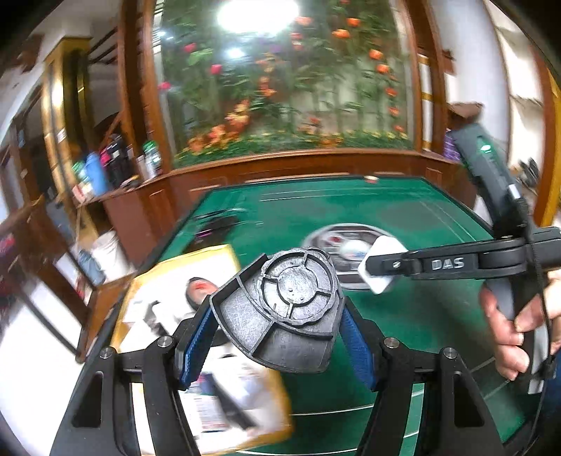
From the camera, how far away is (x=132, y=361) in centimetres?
6.3

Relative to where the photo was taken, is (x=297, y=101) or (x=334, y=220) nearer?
(x=334, y=220)

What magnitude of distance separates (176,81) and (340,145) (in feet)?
3.937

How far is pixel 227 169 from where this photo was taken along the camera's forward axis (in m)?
1.317

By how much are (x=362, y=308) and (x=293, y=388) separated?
0.457 feet

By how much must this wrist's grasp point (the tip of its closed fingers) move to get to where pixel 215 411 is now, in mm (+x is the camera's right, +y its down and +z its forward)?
(-55, 117, 13)

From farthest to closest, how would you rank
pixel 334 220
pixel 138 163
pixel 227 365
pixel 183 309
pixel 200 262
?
1. pixel 138 163
2. pixel 334 220
3. pixel 200 262
4. pixel 183 309
5. pixel 227 365

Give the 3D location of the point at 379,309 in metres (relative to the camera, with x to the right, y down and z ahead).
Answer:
(0.137, 0.090, 0.256)

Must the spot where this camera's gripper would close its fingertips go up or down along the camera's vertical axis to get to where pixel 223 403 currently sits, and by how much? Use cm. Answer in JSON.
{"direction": "down", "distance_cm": 11.2}

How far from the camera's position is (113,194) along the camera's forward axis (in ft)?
4.013

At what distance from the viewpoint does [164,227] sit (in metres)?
1.469

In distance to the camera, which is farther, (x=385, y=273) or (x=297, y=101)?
(x=297, y=101)

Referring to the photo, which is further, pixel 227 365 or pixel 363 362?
pixel 227 365

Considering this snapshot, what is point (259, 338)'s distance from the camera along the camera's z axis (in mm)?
87

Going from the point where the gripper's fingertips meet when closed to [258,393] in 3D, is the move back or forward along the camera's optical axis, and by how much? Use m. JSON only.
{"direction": "forward", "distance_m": 0.026}

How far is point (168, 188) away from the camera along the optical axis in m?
1.376

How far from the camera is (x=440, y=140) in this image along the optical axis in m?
1.130

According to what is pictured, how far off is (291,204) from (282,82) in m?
1.025

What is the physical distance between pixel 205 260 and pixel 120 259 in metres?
1.758

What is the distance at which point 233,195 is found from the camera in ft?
2.174

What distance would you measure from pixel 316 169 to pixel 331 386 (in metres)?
1.284

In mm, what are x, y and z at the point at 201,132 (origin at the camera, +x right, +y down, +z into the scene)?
(-513, -742, 1252)

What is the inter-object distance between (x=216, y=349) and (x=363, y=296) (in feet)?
0.670

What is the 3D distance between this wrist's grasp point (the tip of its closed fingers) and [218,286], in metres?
0.186

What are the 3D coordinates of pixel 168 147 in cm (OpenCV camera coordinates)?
(-76.8, -67.1, 127.5)

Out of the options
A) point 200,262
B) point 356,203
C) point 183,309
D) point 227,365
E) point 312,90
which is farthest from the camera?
point 312,90

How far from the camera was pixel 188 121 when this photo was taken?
3.991 feet
